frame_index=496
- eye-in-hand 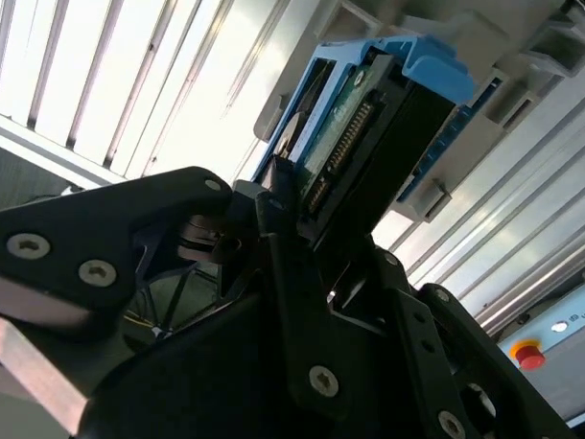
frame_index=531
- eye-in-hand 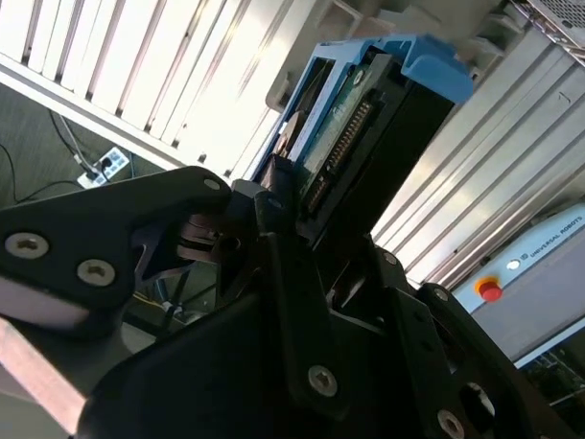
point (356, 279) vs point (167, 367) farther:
point (356, 279)
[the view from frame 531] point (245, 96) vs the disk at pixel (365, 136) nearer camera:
disk at pixel (365, 136)
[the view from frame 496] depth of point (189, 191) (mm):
102
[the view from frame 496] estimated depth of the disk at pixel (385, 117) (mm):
109
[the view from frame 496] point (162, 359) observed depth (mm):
62
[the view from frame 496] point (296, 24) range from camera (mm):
325
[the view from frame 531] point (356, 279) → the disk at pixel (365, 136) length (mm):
47
